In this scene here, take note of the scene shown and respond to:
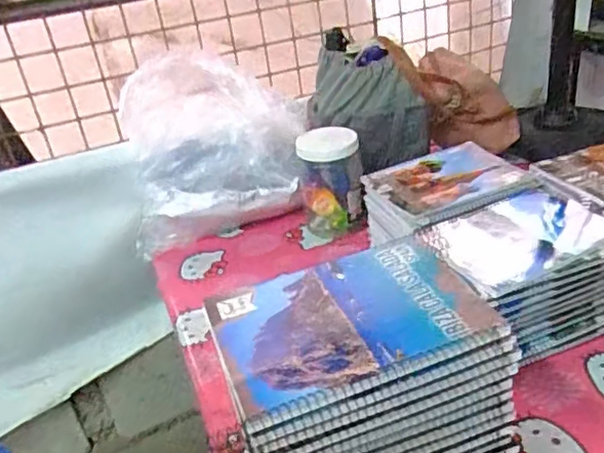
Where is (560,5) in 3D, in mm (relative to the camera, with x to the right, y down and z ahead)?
(497, -426, 1142)

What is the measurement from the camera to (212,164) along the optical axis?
1.02m

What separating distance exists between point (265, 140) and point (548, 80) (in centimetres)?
68.3

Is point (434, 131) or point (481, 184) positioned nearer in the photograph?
point (481, 184)

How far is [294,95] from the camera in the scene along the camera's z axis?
1122 mm

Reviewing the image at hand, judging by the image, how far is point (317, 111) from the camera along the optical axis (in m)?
1.05

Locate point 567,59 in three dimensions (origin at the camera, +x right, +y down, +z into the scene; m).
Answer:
(0.551, -0.346, 1.231)

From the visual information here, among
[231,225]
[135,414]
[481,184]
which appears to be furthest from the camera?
[135,414]

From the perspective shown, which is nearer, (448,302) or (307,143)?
(448,302)

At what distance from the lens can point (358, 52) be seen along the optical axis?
1019 millimetres

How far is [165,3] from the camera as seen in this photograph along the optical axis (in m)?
1.00

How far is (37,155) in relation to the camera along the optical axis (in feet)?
3.32

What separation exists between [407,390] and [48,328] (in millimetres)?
805

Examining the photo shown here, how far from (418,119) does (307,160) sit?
22.8 centimetres

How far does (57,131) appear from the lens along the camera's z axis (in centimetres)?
100.6

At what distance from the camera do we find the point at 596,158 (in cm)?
83.3

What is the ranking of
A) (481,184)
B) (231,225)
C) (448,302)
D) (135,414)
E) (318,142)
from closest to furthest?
(448,302) → (481,184) → (318,142) → (231,225) → (135,414)

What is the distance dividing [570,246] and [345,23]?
0.64 meters

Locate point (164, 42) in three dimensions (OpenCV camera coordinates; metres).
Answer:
(-0.228, -0.307, 1.034)

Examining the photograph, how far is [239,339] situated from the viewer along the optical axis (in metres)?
0.47

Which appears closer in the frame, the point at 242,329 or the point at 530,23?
the point at 242,329

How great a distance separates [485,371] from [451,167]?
48.7cm

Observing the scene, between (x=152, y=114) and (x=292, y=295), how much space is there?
607mm
